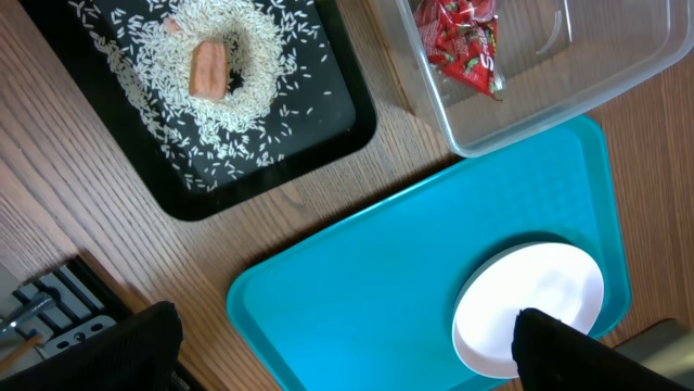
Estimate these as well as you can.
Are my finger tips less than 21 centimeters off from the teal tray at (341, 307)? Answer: no
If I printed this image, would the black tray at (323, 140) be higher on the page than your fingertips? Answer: yes
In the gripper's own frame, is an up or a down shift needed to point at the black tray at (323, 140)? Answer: down
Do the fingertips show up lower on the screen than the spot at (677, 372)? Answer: no
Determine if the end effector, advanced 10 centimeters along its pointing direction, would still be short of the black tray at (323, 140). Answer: yes
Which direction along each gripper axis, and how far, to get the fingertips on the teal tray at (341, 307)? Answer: left 0.8 centimeters / down 20.4 centimeters / forward 21.9 centimeters
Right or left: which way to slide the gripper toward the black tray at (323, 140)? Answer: left
